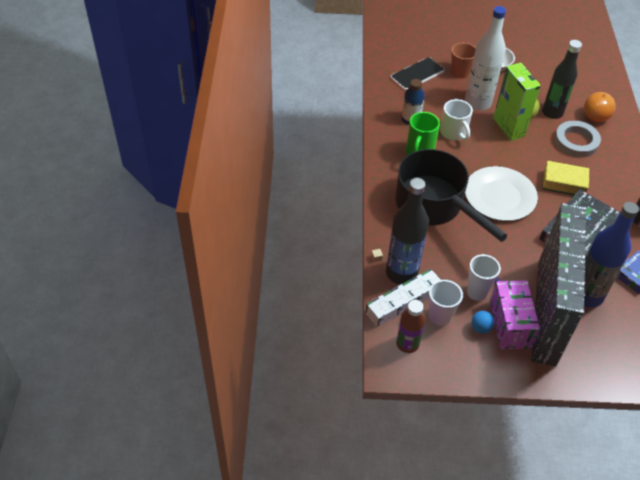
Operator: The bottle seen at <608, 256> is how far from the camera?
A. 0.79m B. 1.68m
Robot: B
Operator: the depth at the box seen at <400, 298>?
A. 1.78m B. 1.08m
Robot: A
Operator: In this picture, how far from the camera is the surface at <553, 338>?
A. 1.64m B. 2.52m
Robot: A
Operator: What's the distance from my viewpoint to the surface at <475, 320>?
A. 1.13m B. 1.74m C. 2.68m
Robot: B
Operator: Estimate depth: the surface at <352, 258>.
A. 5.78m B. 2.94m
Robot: B
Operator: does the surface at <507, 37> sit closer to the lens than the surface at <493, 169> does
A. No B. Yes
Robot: A
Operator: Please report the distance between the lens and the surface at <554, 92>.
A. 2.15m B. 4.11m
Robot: A
